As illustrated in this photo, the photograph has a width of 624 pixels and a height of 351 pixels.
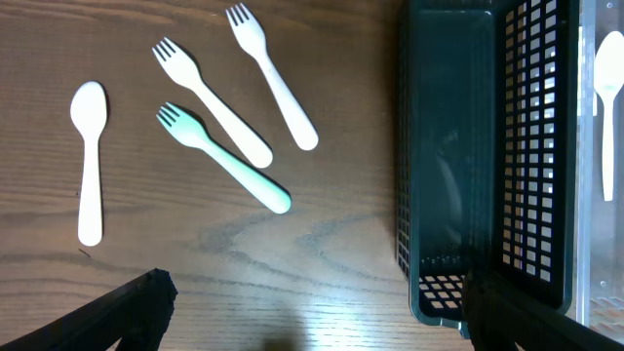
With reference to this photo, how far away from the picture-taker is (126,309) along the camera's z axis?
7.4 cm

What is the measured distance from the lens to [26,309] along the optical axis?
314mm

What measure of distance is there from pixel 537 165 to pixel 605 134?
135 millimetres

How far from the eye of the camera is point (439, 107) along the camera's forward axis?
318 millimetres

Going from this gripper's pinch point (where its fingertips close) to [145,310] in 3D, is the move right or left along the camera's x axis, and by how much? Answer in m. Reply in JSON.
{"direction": "left", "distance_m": 0.044}

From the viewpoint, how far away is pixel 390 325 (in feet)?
1.08

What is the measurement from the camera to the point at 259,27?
0.31 metres

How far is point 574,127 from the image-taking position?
0.778ft

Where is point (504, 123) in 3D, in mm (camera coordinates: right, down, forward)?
(185, -51, 306)

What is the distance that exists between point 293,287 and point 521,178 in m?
0.24

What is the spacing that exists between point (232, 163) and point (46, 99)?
19.1cm

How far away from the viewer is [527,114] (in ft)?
0.91

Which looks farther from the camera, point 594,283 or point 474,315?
point 594,283

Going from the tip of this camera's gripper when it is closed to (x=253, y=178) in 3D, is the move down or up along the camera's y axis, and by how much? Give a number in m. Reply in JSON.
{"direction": "up", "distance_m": 0.031}

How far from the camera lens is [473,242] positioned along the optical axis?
0.33 metres

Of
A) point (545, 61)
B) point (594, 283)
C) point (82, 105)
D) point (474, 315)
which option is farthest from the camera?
point (594, 283)

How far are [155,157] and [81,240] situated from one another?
0.11 metres

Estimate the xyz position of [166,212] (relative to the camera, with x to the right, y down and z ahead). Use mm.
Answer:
(-148, 36, 315)

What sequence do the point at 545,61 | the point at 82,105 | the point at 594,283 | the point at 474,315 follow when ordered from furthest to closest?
the point at 594,283 > the point at 82,105 > the point at 545,61 > the point at 474,315

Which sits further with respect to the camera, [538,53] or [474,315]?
[538,53]

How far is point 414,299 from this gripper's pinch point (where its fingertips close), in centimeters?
17.5

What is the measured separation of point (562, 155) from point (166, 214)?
35.2cm

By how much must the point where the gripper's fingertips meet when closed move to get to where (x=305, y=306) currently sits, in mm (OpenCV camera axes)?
(-8, 101, 230)

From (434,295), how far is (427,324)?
0.123 ft

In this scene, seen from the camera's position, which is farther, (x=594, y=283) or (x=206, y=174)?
(x=594, y=283)

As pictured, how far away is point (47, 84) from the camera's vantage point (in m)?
0.30

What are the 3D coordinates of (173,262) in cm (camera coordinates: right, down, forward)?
(-14.3, 8.8, 31.8)
